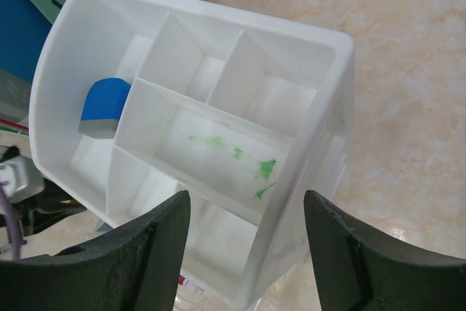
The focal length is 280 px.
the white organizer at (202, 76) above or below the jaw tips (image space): Above.
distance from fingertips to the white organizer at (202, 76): 5.4 inches.
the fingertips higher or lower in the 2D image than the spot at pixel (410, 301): Higher.
